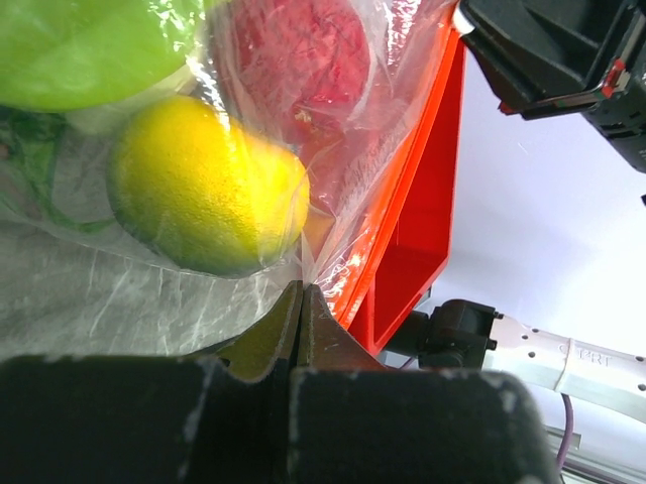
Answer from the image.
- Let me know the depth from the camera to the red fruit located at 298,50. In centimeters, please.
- 15.1 cm
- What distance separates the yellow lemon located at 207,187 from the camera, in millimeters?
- 119 mm
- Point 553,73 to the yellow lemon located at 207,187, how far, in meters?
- 0.194 m
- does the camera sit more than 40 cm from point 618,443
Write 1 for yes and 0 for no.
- 1
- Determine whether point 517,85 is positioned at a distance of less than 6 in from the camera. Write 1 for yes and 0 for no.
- 0
